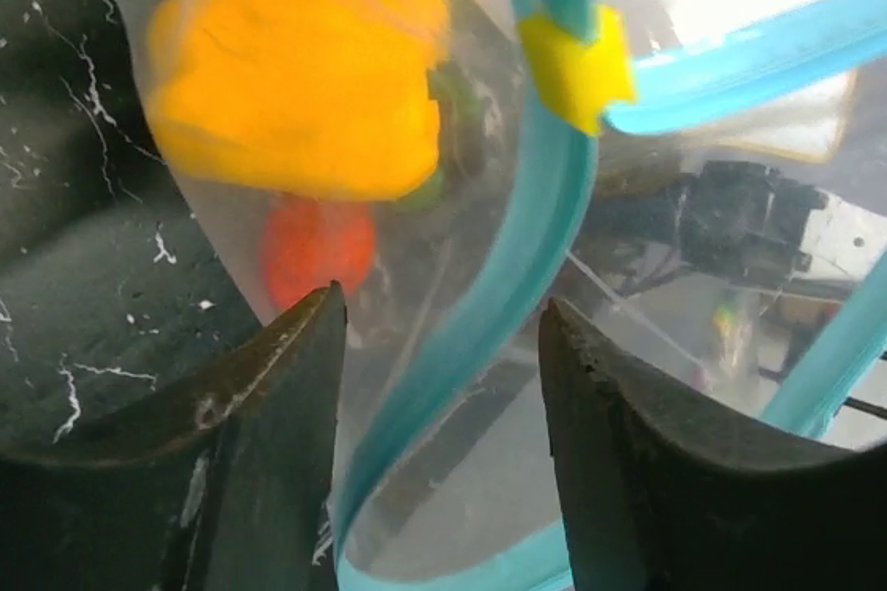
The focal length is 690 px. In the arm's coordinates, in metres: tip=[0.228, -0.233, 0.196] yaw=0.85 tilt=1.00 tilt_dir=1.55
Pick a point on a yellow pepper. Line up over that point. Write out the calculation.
Yellow pepper: at (296, 92)
Spot straight below the gripper: (83, 176)
Offset right in the picture ≈ 0.008 m
Offset up in the picture ≈ 0.041 m
Picture right, in the arm's axes = (cos(yaw), sin(yaw)) = (cos(0.85), sin(0.85)) = (0.660, 0.751)
Picture up, in the arm's axes = (-sin(yaw), cos(yaw)) = (-0.751, 0.660)
Move = offset right × picture right + offset up × picture up = 0.008 × (0.660, 0.751) + 0.041 × (-0.751, 0.660) = (-0.026, 0.033) m
Goal = tip + move = (0.228, -0.233) + (-0.026, 0.033) = (0.202, -0.200) m
Distance to move = √((-0.026)² + 0.033²) = 0.042 m
Lined up before moving (within 0.02 m)? 0.042 ≥ 0.02, so no
